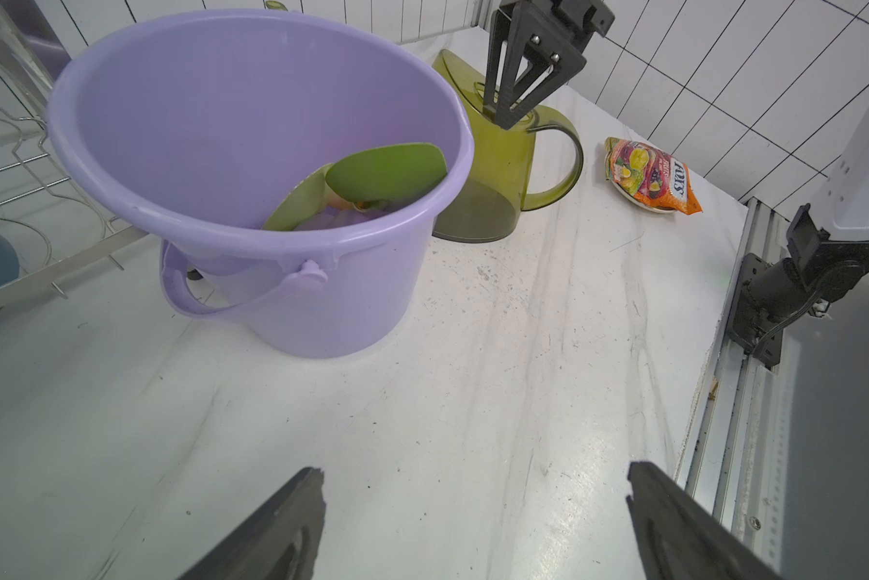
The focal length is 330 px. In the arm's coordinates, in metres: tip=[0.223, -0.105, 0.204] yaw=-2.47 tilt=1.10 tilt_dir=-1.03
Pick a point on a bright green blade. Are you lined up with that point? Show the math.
Bright green blade: pixel (392, 174)
Spot straight below the gripper: (404, 516)
Offset right in the image ≈ -0.038 m
Offset up in the image ≈ 0.162 m
Image right, in the arm's axes = (cos(yaw), sin(yaw)) = (cos(-2.47), sin(-2.47)) = (-0.783, -0.622)
Image up, in the arm's axes = (-sin(yaw), cos(yaw)) = (0.622, -0.783)
Move = offset right · image right + offset up · image up = -0.038 · (-0.783, -0.622) + 0.162 · (0.622, -0.783) = (0.131, -0.103) m
Target = tip + move = (0.223, -0.105) + (0.131, -0.103) = (0.354, -0.208) m
Distance to move = √(0.131² + (-0.103)²) = 0.167 m
Lined up (within 0.02 m)? 0.167 ≥ 0.02, so no
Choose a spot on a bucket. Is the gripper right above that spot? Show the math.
Bucket: pixel (198, 112)
Spot straight below the gripper: (404, 516)
Offset right in the image ≈ -0.167 m
Offset up in the image ≈ 0.202 m
Image right, in the arm's axes = (cos(yaw), sin(yaw)) = (cos(-2.47), sin(-2.47)) = (-0.783, -0.622)
Image up, in the arm's axes = (-sin(yaw), cos(yaw)) = (0.622, -0.783)
Move = offset right · image right + offset up · image up = -0.167 · (-0.783, -0.622) + 0.202 · (0.622, -0.783) = (0.256, -0.054) m
Target = tip + move = (0.223, -0.105) + (0.256, -0.054) = (0.479, -0.159) m
Distance to move = √(0.256² + (-0.054)²) = 0.262 m
Lined up (within 0.02 m)? 0.262 ≥ 0.02, so no
